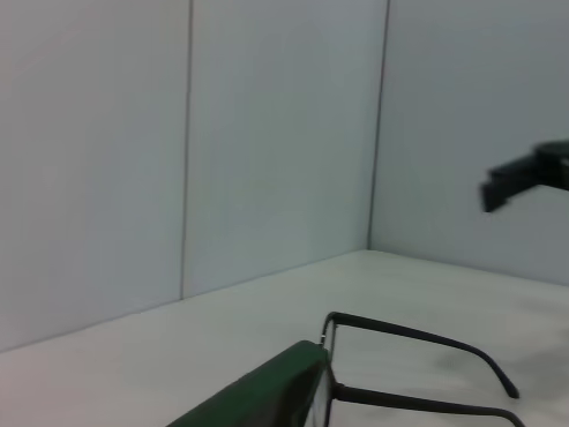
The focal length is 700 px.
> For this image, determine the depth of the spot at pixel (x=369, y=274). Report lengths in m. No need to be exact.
0.86m
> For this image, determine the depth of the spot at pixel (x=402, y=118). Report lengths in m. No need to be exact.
0.96m
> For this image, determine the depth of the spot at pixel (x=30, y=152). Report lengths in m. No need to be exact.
0.54m
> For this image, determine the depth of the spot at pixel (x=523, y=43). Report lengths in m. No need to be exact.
0.85m
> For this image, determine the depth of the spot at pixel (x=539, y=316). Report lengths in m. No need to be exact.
0.73m
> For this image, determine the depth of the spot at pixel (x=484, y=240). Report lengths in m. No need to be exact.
0.92m
